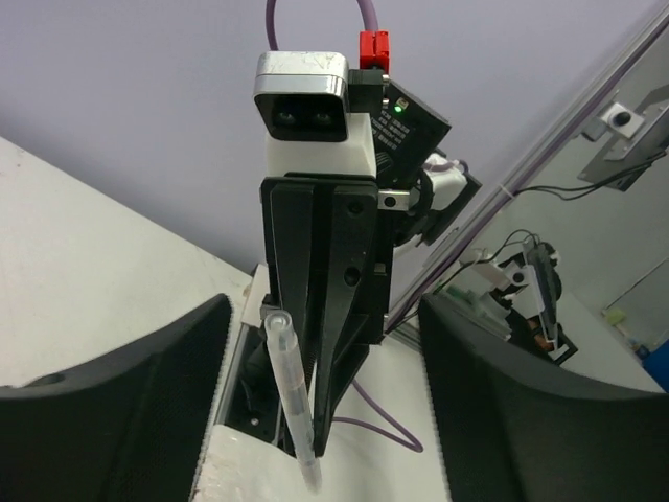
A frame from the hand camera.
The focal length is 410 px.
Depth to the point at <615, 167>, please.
72.7 cm
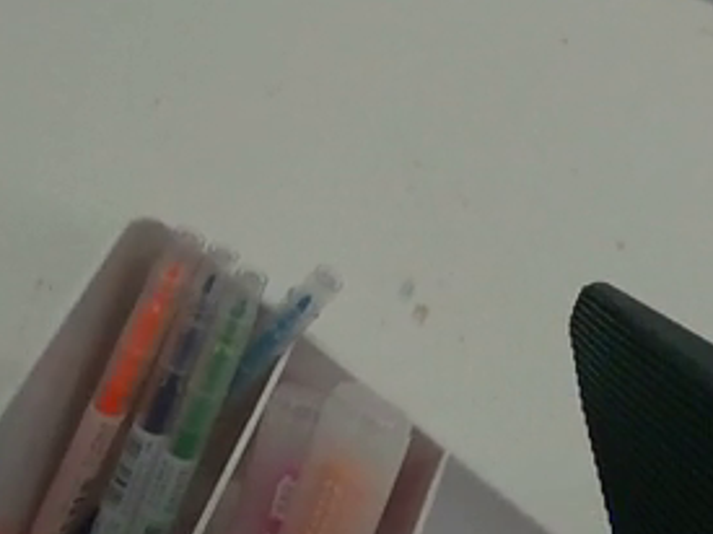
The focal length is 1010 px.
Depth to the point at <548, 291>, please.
41.3 cm
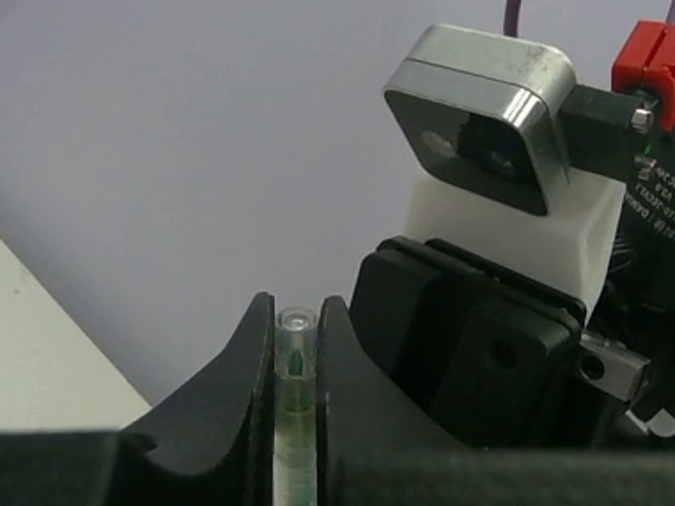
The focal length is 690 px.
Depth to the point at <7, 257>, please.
79.8 cm
